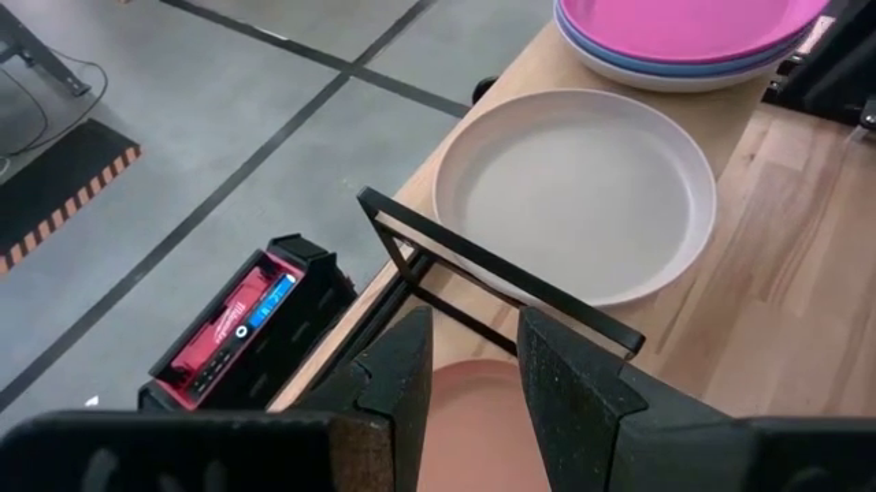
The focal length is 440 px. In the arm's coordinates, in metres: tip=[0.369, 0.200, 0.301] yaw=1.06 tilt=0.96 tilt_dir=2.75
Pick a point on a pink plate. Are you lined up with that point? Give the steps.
Pink plate: pixel (667, 32)
Spot straight below the gripper: (517, 482)
Gap right in the picture: about 0.155 m
Gap up in the picture: about 0.302 m
Picture right, in the arm's axes = (cos(yaw), sin(yaw)) = (cos(1.06), sin(1.06)) = (0.489, 0.872)
Picture up, in the arm's axes = (-sin(yaw), cos(yaw)) = (-0.872, 0.489)
Move = gap right * picture right + gap up * picture up = 0.155 * (0.489, 0.872) + 0.302 * (-0.872, 0.489) = (-0.188, 0.283) m
New position = tip + move = (0.369, 0.200) + (-0.188, 0.283) = (0.181, 0.483) m
Distance to move = sqrt((-0.188)^2 + 0.283^2) = 0.340 m
Lined up (within 0.02 m)? 0.340 >= 0.02, so no
